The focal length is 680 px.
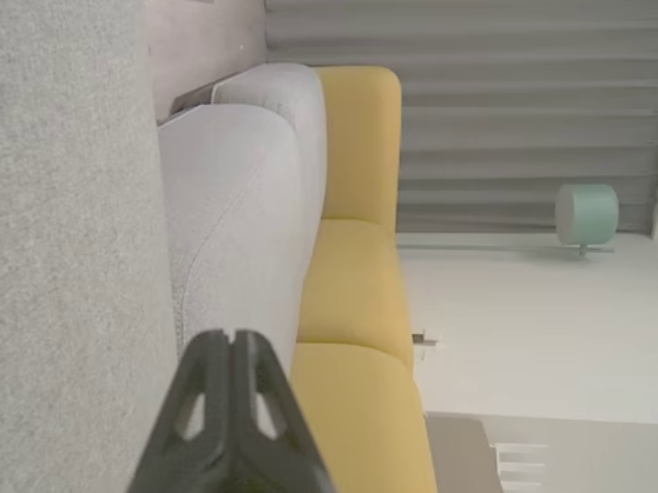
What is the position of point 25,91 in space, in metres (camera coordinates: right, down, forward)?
(-0.110, -0.057, 0.236)

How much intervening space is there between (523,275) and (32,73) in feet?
10.322

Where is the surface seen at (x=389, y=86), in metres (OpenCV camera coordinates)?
(0.232, -0.646, 2.851)

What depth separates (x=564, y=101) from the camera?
3627 millimetres

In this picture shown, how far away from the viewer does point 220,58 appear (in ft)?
7.741

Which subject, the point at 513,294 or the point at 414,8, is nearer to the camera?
the point at 513,294

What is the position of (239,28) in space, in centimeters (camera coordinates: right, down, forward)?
(-36.1, -87.1, 273.0)

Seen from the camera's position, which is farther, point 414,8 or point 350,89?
point 414,8

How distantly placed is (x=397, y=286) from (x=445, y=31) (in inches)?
70.65

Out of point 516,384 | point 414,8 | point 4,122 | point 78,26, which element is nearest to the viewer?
point 4,122

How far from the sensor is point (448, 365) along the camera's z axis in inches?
93.43

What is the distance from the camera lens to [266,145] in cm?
127.1

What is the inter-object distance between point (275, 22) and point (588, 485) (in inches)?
102.73

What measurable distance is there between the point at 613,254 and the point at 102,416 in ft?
11.712

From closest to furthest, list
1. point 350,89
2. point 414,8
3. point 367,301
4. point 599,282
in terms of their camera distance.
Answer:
point 367,301 → point 350,89 → point 599,282 → point 414,8

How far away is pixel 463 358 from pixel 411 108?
1679mm

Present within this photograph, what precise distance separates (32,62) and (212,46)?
2.085 metres

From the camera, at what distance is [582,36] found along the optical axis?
3537 millimetres

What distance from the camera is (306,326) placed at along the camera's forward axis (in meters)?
1.858

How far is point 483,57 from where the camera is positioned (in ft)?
11.781

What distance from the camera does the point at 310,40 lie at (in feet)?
11.804

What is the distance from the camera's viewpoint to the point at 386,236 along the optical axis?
2785 mm
